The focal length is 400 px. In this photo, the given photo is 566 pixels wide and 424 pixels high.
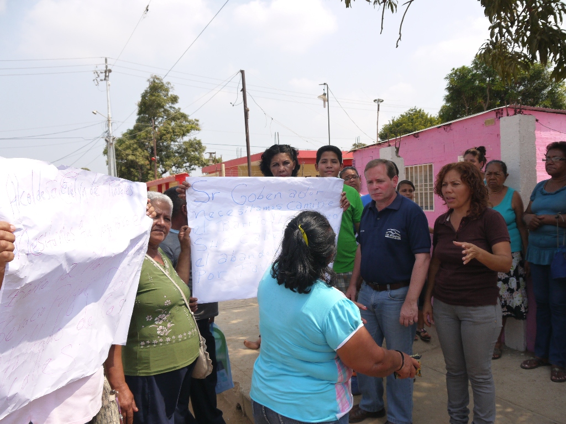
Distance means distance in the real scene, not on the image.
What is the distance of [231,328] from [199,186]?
3228 mm

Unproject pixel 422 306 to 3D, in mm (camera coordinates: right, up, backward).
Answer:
(1070, -725, -3078)

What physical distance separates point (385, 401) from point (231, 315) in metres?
3.16

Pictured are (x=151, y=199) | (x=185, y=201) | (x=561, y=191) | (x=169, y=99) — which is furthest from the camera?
(x=169, y=99)

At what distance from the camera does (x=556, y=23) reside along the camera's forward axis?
11.3 feet

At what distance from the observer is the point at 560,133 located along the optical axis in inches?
391

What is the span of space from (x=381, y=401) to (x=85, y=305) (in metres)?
2.42

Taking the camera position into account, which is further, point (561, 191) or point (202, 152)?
point (202, 152)

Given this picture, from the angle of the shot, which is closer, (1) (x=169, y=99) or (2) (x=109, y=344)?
(2) (x=109, y=344)

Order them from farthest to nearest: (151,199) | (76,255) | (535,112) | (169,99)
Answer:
(169,99), (535,112), (151,199), (76,255)

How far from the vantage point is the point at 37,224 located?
144cm

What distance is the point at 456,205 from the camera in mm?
2709

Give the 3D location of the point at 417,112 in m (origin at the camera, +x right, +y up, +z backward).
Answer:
(12.37, 9.16, -36.91)

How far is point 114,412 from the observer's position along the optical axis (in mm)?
1819

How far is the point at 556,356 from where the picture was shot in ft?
11.8

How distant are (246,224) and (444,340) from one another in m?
1.58

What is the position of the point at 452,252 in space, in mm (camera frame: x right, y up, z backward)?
(1131, -270, -2660)

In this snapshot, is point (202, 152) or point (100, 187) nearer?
point (100, 187)

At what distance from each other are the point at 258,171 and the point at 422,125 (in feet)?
54.9

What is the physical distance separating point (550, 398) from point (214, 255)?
2.94m

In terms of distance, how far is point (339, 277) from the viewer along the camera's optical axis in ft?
11.0

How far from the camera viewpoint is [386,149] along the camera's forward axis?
7.76 meters

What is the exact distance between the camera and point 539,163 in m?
9.60
